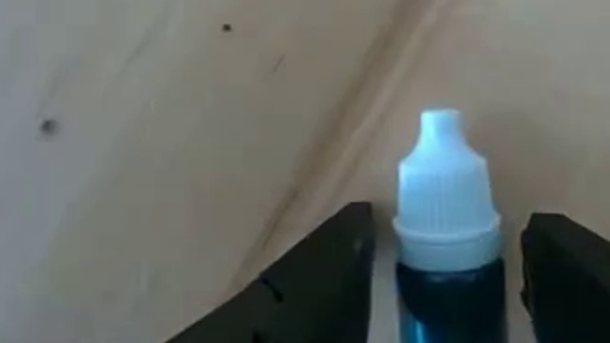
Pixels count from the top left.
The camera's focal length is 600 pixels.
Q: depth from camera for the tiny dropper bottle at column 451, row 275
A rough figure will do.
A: 9 centimeters
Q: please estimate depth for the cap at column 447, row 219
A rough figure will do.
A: 9 centimeters
